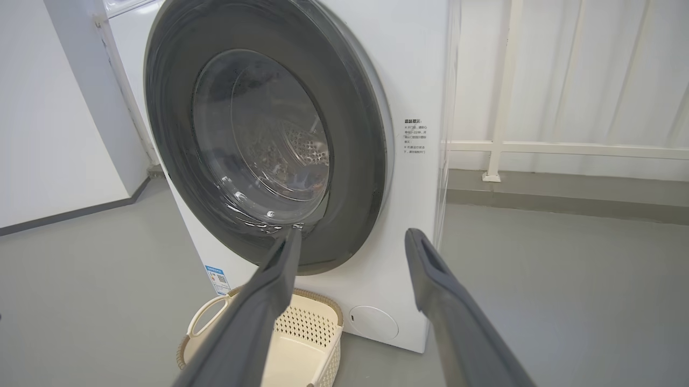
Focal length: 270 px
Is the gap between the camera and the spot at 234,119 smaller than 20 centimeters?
no
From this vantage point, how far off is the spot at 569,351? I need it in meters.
Estimated at 0.476 meters.
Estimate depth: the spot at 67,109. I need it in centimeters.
About 112.0 centimeters.
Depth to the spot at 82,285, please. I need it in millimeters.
The camera is 801 millimeters from the spot at 82,285.
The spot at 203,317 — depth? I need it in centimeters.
I'd estimate 51.7 centimeters.
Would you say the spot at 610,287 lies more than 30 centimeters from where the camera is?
yes
